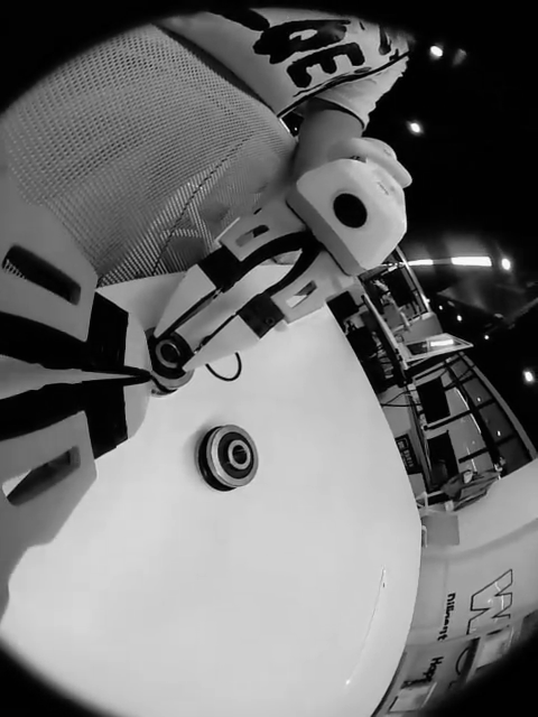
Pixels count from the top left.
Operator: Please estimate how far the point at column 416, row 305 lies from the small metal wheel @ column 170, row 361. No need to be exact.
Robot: roughly 5057 mm
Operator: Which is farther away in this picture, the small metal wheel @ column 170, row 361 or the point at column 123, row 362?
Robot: The small metal wheel @ column 170, row 361, it's more distant.
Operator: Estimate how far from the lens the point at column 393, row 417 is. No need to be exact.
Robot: It's about 1980 mm away.
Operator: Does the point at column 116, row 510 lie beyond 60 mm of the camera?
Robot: yes
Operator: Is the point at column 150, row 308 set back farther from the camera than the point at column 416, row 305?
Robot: no
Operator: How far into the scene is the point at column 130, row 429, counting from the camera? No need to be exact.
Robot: 82 mm.
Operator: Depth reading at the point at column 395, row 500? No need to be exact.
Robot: The point at column 395, row 500 sits about 469 mm away.
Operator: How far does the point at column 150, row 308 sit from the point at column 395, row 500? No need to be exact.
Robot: About 646 mm, straight-line.
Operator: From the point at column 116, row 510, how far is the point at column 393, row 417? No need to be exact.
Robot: It's about 2342 mm.
